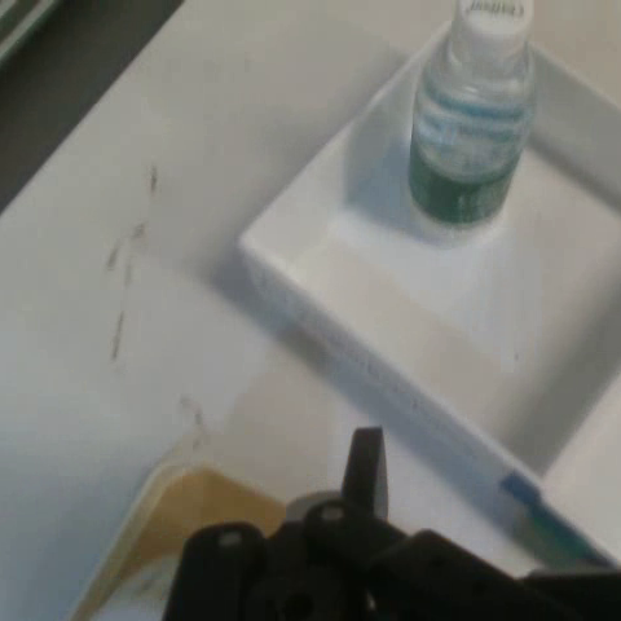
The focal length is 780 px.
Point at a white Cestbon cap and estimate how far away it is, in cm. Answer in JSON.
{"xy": [492, 29], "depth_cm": 31.6}
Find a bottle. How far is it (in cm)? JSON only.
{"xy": [475, 93], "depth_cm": 35.2}
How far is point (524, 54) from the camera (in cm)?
33.6
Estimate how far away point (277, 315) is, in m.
0.472
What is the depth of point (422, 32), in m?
0.543
